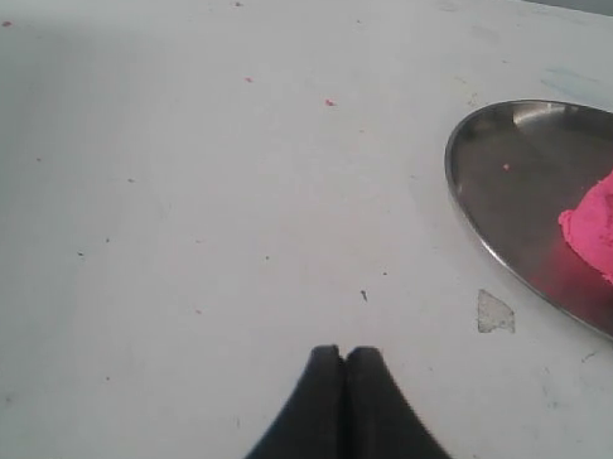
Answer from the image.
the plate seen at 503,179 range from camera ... 425 mm
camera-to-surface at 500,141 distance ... 460 mm
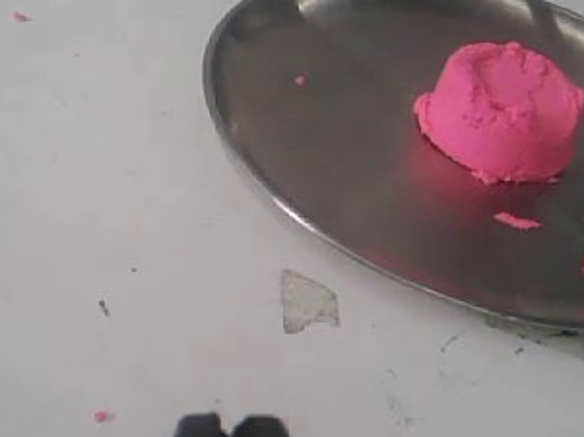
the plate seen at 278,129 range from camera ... 414 mm
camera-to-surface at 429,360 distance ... 337 mm
